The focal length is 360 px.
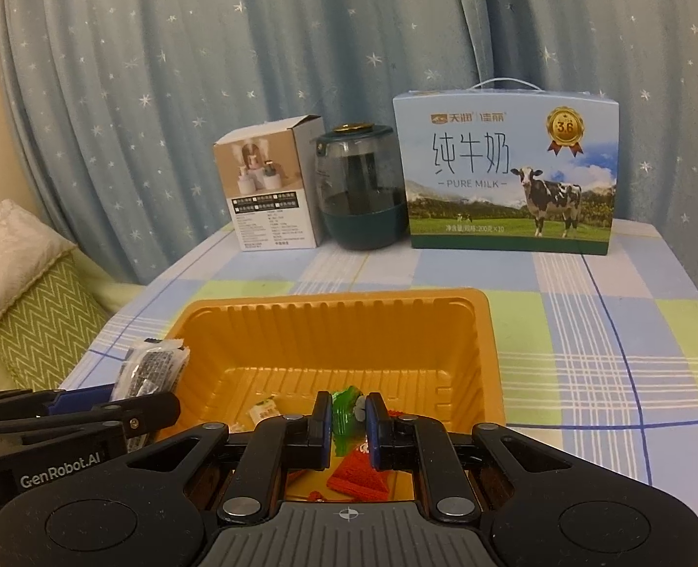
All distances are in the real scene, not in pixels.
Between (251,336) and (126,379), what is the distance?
155 millimetres

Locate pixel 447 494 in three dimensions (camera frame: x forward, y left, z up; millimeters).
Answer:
(58, -19, -39)

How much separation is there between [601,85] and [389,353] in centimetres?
56.0

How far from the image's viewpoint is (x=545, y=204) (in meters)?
0.390

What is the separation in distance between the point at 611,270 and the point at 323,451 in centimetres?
43.5

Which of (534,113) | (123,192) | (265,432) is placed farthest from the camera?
(123,192)

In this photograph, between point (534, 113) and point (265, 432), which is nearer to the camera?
point (265, 432)

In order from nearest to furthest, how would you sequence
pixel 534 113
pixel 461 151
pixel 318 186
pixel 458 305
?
pixel 458 305 < pixel 534 113 < pixel 461 151 < pixel 318 186

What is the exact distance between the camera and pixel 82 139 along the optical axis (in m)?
0.827

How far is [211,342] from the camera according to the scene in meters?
0.329

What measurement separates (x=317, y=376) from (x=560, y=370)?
21.3 cm

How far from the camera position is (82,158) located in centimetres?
92.0

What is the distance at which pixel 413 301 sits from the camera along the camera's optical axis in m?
0.274

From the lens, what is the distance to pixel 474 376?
0.715 ft

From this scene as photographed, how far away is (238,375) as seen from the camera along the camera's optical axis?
33.1cm

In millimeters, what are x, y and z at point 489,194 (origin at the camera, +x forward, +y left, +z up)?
(411, -169, 109)

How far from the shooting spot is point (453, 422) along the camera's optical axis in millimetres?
244

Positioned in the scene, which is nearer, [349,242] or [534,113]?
[534,113]

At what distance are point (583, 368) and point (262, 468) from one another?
0.294 metres

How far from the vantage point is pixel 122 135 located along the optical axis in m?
0.843

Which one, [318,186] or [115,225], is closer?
[318,186]

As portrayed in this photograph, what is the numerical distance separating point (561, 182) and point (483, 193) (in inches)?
3.87

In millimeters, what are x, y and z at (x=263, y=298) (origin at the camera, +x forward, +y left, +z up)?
(313, 75, -13)
